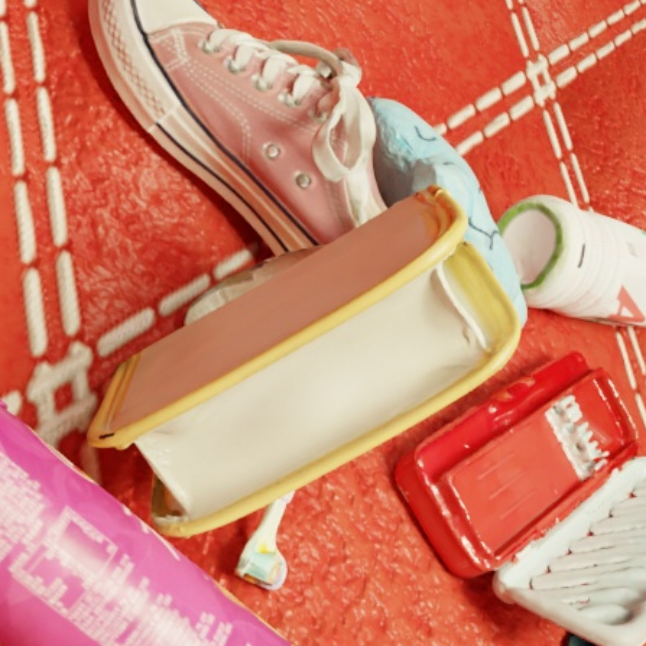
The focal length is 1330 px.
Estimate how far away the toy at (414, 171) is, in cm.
73.4
